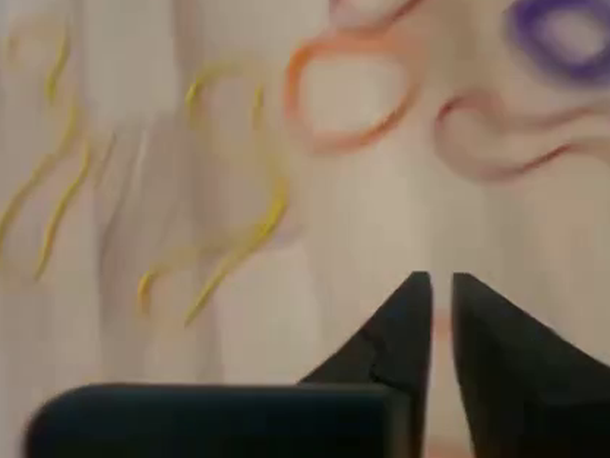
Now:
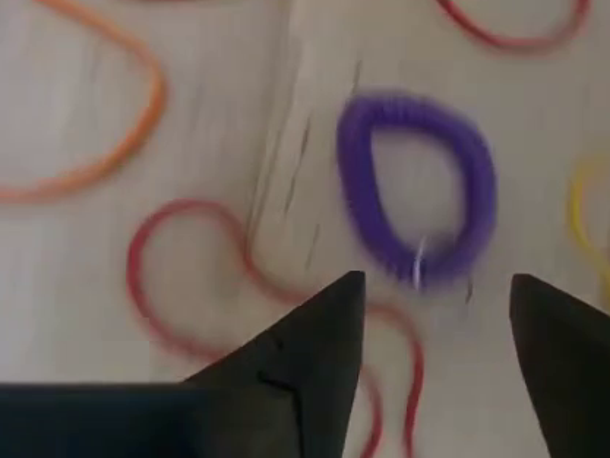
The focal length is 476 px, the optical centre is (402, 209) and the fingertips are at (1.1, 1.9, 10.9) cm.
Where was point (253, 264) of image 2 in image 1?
[504, 115]
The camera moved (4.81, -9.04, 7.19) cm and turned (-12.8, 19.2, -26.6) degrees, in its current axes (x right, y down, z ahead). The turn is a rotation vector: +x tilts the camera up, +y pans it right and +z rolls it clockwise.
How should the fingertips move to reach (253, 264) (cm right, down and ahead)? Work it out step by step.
Match in image 1: (504, 115)
Lens distortion: small
With the camera's turn undone = (504, 115) rotated by (12.8, -19.2, 26.6) degrees = (407, 27)
Shift in y = 27 - 264 = -237 px
Pixels from centre = 27 - 209 = -182 px
Depth = (focal length * move down - pixels from centre * move ahead) / shift = (476 * (-9.04) - (-182) * 7.19) / (-237) = (-4303.04 - (-1308.58)) / (-237) = -2994.46 / (-237) = 12.6 cm
Right of the camera = (x - centre x) * depth / focal length = (253 - 402) * 12.6 / 476 = -3.9 cm
Down from the camera = (y - centre y) * depth / focal length = (264 - 209) * 12.6 / 476 = 1.5 cm
From the fingertips = (right, down, depth) - fingertips = (-3.9, 1.5, 12.6) - (1.1, 1.9, 10.9) = (-5.0, -0.4, 1.7) cm
If I closed now, would that point be between the fingertips? no
